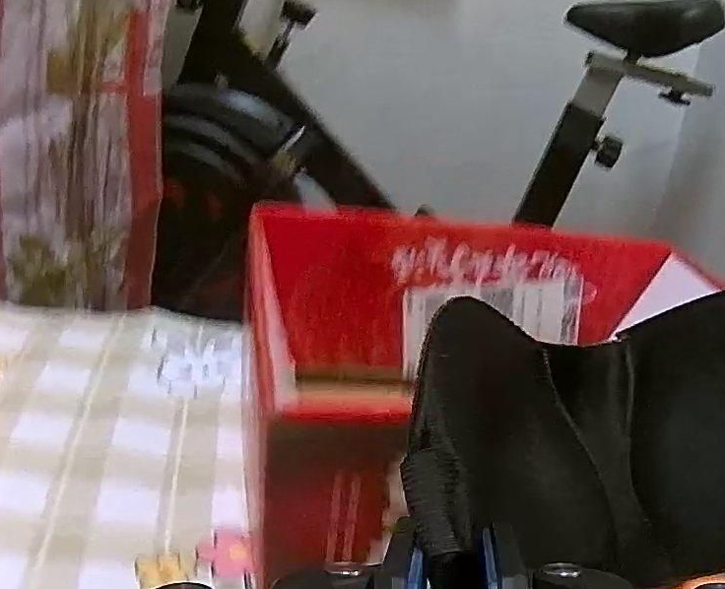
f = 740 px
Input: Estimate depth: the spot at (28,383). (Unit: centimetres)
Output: The spot at (28,383) sits about 47.5 cm away.
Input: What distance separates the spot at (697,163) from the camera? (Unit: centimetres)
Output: It's roughly 124.2 cm from the lens.
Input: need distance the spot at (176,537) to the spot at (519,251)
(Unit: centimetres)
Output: I'd say 28.9 cm.
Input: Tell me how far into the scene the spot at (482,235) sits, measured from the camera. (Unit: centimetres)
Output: The spot at (482,235) sits about 48.7 cm away.
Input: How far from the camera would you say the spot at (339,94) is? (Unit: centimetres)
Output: 138.0 cm from the camera.
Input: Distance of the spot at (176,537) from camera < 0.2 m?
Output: No.
